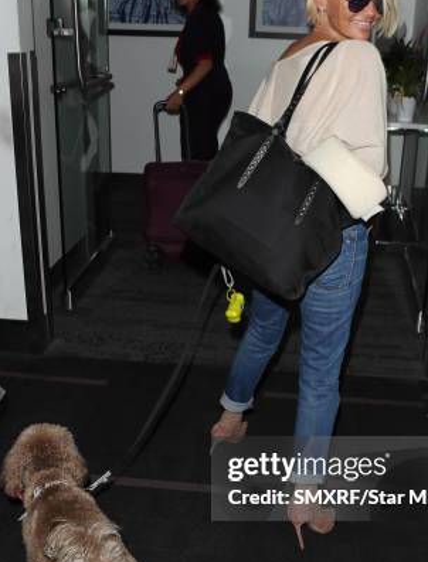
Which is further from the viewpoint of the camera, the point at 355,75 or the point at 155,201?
the point at 155,201

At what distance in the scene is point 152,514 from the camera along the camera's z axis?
91.7 inches

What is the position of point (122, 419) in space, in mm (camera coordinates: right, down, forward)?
(-333, 506, 2876)

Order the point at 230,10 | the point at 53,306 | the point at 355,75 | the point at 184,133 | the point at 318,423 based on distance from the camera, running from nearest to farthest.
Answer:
the point at 355,75 → the point at 318,423 → the point at 53,306 → the point at 184,133 → the point at 230,10

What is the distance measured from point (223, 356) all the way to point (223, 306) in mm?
571

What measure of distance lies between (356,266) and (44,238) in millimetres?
1741

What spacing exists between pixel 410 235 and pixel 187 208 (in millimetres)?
2949

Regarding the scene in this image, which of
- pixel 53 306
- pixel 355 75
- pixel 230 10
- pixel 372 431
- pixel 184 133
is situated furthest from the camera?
pixel 230 10

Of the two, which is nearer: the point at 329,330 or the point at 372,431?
the point at 329,330

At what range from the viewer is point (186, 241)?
14.3 ft

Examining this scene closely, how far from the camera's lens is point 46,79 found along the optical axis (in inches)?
147

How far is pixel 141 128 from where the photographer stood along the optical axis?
6432mm

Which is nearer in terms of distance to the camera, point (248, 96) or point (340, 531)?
point (340, 531)

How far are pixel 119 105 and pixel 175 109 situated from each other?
5.73 ft

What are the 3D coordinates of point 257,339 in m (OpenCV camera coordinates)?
(0.13, 0.18, 2.39)

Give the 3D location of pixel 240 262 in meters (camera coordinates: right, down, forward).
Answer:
(0.06, -0.04, 1.87)

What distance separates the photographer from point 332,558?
7.05 feet

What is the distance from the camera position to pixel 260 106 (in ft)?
6.64

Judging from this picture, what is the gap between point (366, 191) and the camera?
179 cm

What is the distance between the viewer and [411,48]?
450 centimetres

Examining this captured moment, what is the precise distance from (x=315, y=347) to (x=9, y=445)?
120 centimetres

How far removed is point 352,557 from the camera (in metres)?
2.15

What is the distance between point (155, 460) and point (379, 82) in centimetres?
144
